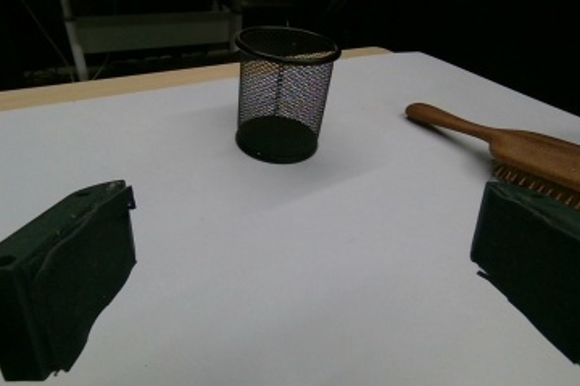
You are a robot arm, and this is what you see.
What's the physical length of the cup at (298, 45)?
(A) 625 mm
(B) 215 mm
(C) 367 mm
(D) 126 mm
=> (D)
Hey, how wide's the cup at (298, 45)?
(A) 504 mm
(B) 76 mm
(C) 143 mm
(D) 268 mm
=> (B)
How far apart are the wooden hairbrush at (571, 172) and the handle at (424, 113) in real space, point to point?
(A) 224 mm
(B) 155 mm
=> (B)
